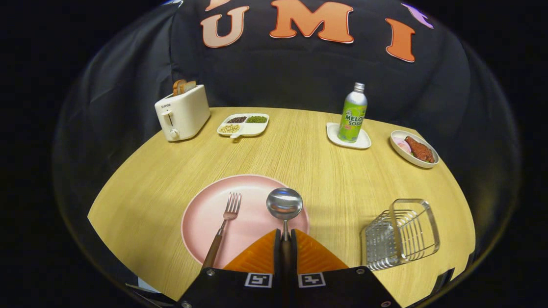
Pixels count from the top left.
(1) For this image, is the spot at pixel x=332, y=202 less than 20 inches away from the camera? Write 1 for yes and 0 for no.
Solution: 1
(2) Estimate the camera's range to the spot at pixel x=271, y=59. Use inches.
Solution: Approximately 23.6 inches.
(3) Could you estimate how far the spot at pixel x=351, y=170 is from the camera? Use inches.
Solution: Approximately 13.0 inches.
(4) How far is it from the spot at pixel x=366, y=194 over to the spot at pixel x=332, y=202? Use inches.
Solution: Approximately 3.0 inches.
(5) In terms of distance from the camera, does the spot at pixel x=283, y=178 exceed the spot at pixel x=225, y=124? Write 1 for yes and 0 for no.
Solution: 0
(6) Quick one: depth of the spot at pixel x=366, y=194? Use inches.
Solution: Approximately 10.6 inches.
